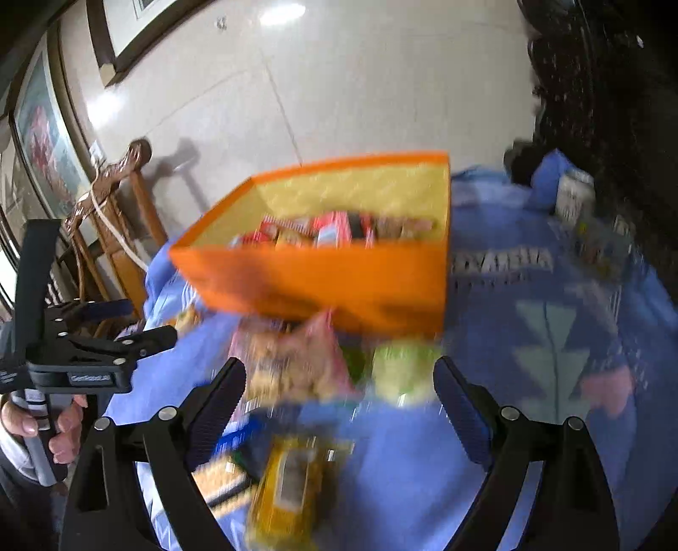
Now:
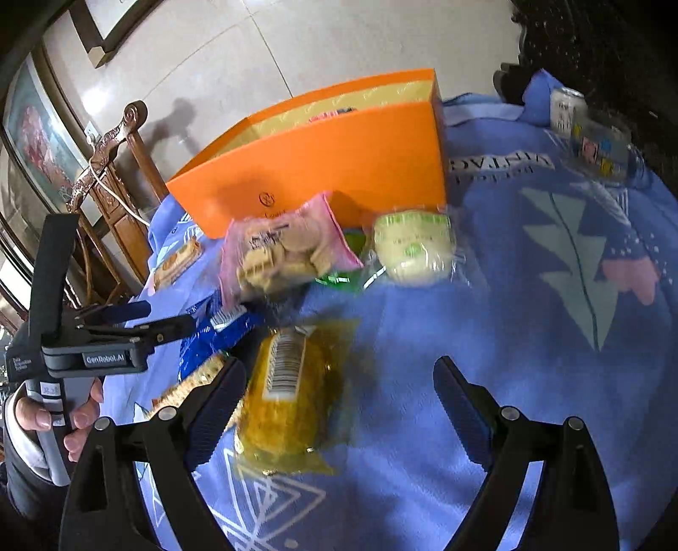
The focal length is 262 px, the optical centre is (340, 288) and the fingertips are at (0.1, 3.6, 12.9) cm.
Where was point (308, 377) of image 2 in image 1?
[310, 489]
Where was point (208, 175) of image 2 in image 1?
[210, 258]
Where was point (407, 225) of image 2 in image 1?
[404, 363]
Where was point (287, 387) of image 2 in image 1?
[294, 500]
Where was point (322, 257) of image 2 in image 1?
[324, 388]
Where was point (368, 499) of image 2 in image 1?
out of view
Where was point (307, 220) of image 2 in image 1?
[311, 350]
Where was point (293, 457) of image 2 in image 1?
[296, 544]
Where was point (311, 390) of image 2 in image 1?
[312, 501]
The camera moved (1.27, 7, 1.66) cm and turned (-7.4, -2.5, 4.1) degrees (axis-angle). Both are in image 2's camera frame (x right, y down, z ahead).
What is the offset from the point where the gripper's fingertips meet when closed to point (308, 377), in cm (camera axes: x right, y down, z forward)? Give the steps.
Match in image 1: (310, 489)
Lens distortion: too large to triangulate
Depth ≈ 13.5 cm
Right of the camera ≈ -1.8 cm
Down from the camera ≈ 4.8 cm
From the fingertips = (right, down, depth) - fingertips = (-1.8, 4.8, 13.5) - (0.1, 3.6, 12.9) = (-1.9, 1.2, 0.6) cm
Between the fingers? maybe
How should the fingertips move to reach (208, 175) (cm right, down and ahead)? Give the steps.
Match in image 1: (210, 258)
Lens distortion: too large to triangulate
Depth ≈ 23.7 cm
Right of the camera ≈ -14.3 cm
Down from the camera ≈ -12.2 cm
From the fingertips = (right, down, depth) - fingertips = (-14.3, -12.2, 23.7) - (0.1, 3.6, 12.9) = (-14.4, -15.8, 10.8) cm
Between the fingers? no
